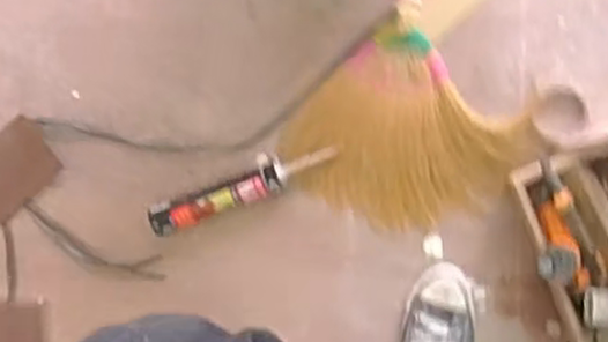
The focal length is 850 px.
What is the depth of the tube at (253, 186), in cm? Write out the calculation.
Edge pixels: (150, 228), (332, 148)
True size ≈ 30.1 cm
Size in the image = √((332 − 150)² + (228 − 148)²) = 199 px
Distance = focal length × true size ÷ size in the image = 850 × 30.1 ÷ 199 = 128.6 cm
